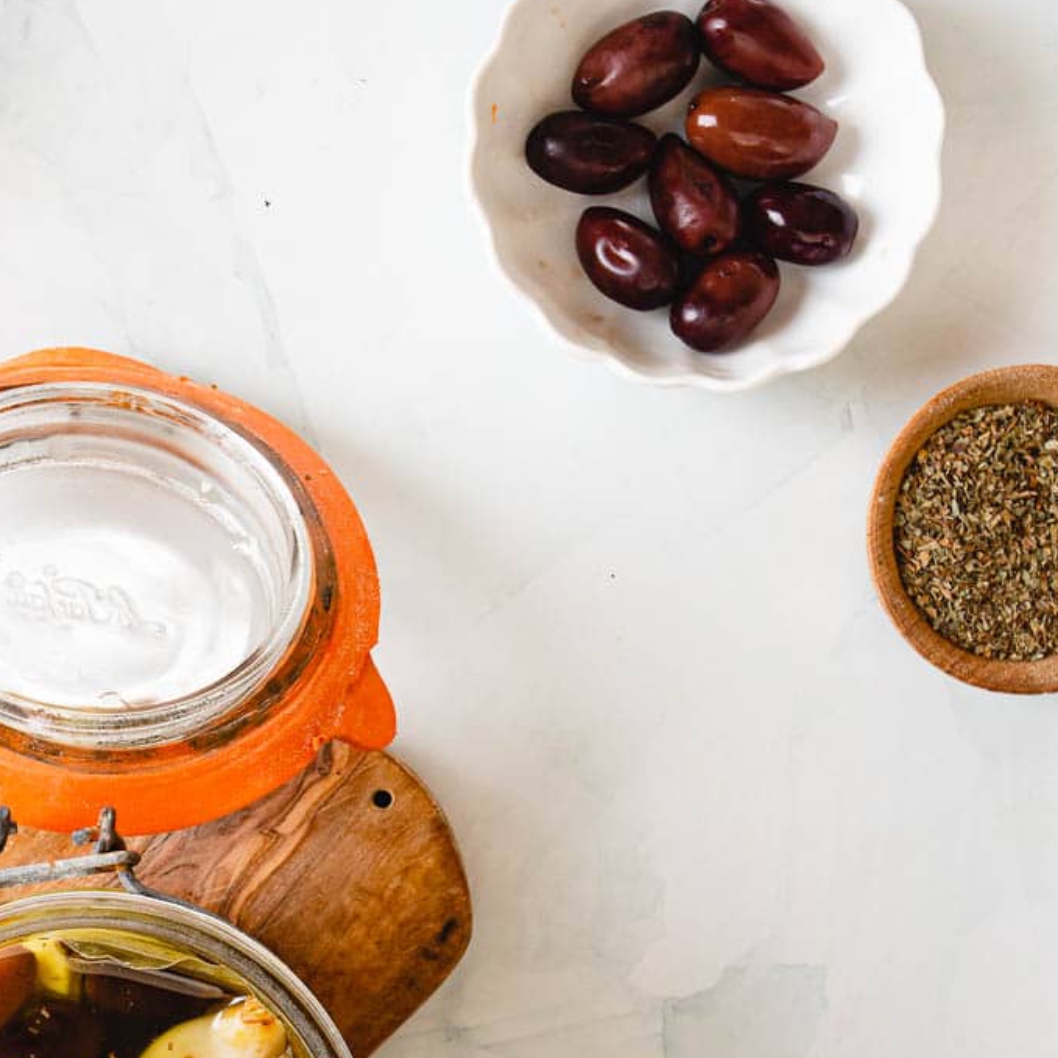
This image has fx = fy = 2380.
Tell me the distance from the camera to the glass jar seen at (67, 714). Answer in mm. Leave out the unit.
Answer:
384
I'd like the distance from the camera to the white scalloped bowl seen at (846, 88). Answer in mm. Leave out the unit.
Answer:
434
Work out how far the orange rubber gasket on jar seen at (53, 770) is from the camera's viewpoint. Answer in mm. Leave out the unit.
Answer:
393
